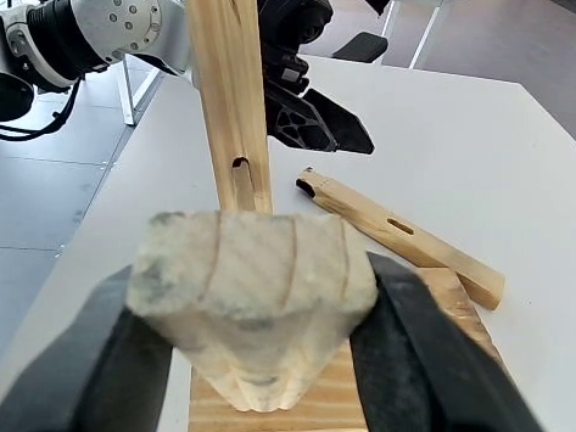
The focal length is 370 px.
**Tell me the distance from the viewpoint to the point at (x=425, y=251). Measure in mm. Tell me briefly.**
The point at (x=425, y=251) lies at roughly 334mm from the camera.

**Guess how far the point at (x=463, y=318) is from the lens. Measure in mm. Answer in a sentence.**
In camera coordinates, the point at (x=463, y=318) has a depth of 283mm.

**Which is the closer of the two, the point at (x=222, y=295) or the point at (x=23, y=336)? Answer in a sentence.**
The point at (x=222, y=295) and the point at (x=23, y=336) differ in depth, and the closer of them is the point at (x=222, y=295).

**Let me know whether the point at (x=390, y=308) is farther from the camera than 30mm.**
yes

**What's the depth of the point at (x=269, y=318) in this frame, in mm? Tell me briefly.**
The camera is separated from the point at (x=269, y=318) by 66mm.

**I'd like the distance from the camera to the point at (x=147, y=420). Measure in mm. Answer in a sentence.**
The z-distance from the camera to the point at (x=147, y=420) is 69mm.

